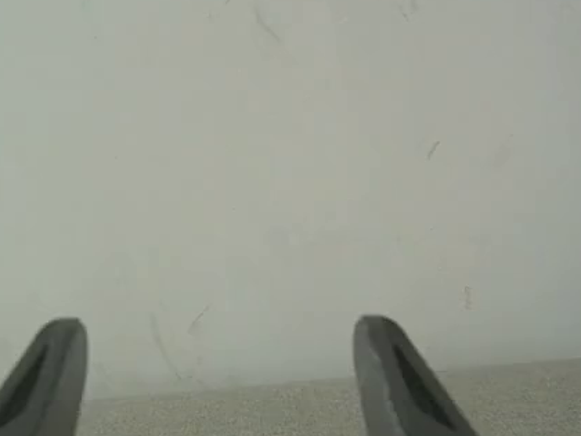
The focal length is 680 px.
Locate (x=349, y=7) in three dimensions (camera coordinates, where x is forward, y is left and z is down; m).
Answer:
(0.468, -0.039, -0.142)

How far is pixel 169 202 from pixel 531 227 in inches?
10.86

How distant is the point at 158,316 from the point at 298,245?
13.0cm

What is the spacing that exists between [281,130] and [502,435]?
25.4 cm

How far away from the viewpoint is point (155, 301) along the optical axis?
1.787 ft

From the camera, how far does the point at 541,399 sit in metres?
0.377

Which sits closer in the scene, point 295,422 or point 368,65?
point 295,422

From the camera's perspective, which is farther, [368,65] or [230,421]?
[368,65]

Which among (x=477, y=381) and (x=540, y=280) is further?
(x=540, y=280)

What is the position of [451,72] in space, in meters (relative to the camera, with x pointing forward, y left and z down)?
(0.486, -0.111, -0.101)

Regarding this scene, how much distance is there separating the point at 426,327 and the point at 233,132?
22.3cm

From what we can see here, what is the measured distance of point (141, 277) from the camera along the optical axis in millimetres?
537

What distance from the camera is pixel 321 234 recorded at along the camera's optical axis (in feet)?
1.730

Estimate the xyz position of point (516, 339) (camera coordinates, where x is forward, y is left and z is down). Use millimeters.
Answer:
(564, -183, 100)

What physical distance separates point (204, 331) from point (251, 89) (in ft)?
0.665

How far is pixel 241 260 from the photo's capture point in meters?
0.534

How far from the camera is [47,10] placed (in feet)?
1.514

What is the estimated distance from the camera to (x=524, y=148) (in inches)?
19.96

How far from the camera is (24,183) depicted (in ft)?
1.655

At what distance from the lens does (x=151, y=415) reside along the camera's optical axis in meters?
0.400

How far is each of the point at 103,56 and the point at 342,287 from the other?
25.2 centimetres
